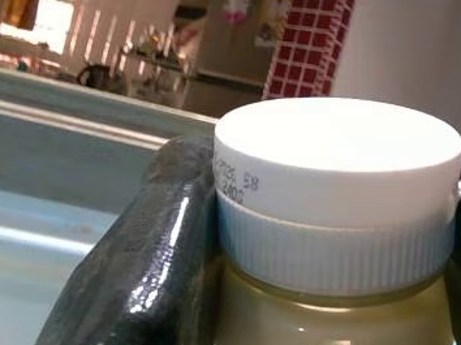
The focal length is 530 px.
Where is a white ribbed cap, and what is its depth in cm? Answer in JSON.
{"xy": [337, 188], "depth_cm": 6.4}
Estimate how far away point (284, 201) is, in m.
0.066
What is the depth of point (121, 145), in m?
0.168
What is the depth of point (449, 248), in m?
0.075
